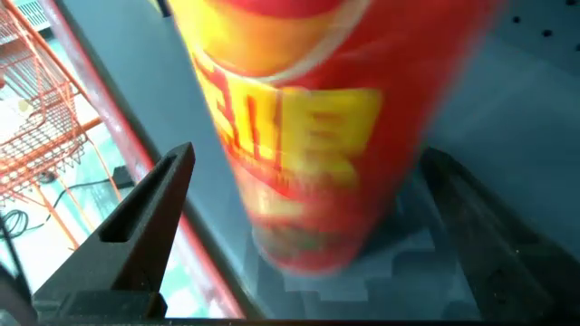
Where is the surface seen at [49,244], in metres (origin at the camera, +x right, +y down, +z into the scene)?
(-0.907, 0.311, 1.104)

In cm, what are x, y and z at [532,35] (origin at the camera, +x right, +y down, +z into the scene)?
(19.4, -10.2, 24.1)

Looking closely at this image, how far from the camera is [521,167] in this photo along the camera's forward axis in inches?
8.14

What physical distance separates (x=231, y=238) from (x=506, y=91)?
24.5cm

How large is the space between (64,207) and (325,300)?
1.40 m

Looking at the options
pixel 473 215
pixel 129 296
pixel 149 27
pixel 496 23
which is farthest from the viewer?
pixel 149 27

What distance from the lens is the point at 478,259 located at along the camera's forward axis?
8.6 centimetres

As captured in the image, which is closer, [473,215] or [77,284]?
[77,284]

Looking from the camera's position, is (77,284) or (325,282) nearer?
(77,284)

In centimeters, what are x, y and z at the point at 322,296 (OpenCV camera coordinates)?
(1.7, 7.5, 16.6)

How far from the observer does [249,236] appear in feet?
0.61

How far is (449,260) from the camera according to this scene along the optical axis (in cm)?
17.4

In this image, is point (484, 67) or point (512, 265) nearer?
point (512, 265)

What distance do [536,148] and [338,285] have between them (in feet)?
0.58

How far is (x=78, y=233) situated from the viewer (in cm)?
113.3

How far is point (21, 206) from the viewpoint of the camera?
3.910 feet

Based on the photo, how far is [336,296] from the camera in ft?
0.54

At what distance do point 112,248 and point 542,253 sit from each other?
10.5 cm

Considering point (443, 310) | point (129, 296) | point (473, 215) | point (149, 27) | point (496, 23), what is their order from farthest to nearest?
point (149, 27)
point (496, 23)
point (443, 310)
point (473, 215)
point (129, 296)

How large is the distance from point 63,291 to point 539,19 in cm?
32.7

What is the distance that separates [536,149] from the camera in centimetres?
21.4

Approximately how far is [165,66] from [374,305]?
272mm

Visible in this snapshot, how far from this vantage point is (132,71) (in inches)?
11.34
